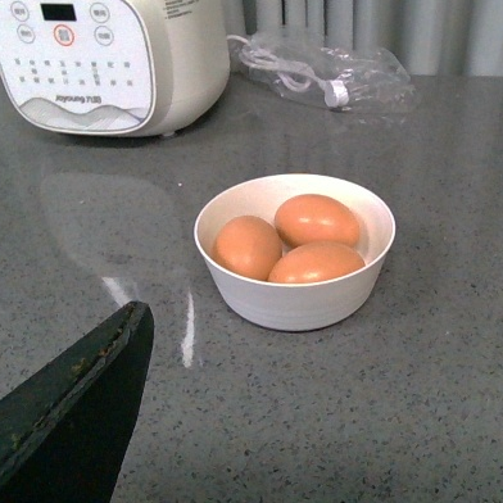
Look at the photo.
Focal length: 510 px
the bowl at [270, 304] left/right of gripper = left
the bowl depth value = 27 centimetres
fingertip plane to the egg at [247, 249] = 16 centimetres
the egg at [247, 249] lateral side vs the fingertips = left
